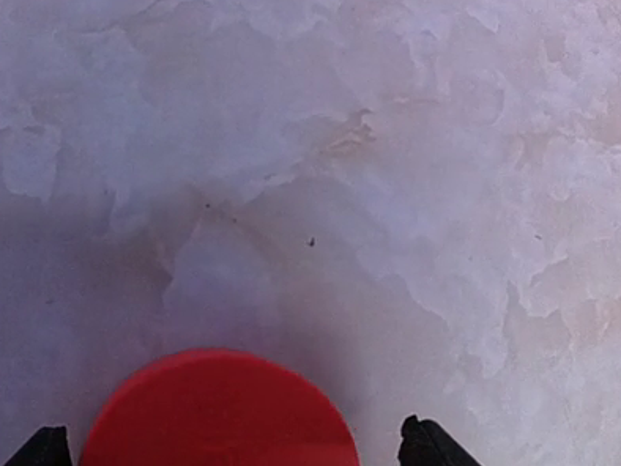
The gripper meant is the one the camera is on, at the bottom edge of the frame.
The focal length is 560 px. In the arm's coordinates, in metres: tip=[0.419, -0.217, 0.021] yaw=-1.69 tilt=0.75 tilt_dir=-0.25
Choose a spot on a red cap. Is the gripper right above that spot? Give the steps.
Red cap: pixel (216, 452)
Where the gripper would land: (237, 453)
Offset right in the image ~ -0.005 m
Offset up in the image ~ 0.002 m
Image right, in the arm's axes = (cos(yaw), sin(yaw)) = (cos(-1.69), sin(-1.69)) = (-0.119, -0.993)
Image up, in the arm's axes = (-sin(yaw), cos(yaw)) = (0.993, -0.119)
Move = offset right * image right + offset up * image up = -0.005 * (-0.119, -0.993) + 0.002 * (0.993, -0.119) = (0.003, 0.005) m
Goal = tip + move = (0.419, -0.217) + (0.003, 0.005) = (0.422, -0.212) m
Distance to move = sqrt(0.003**2 + 0.005**2) = 0.006 m
Lined up (within 0.02 m)? 0.006 < 0.02, so yes
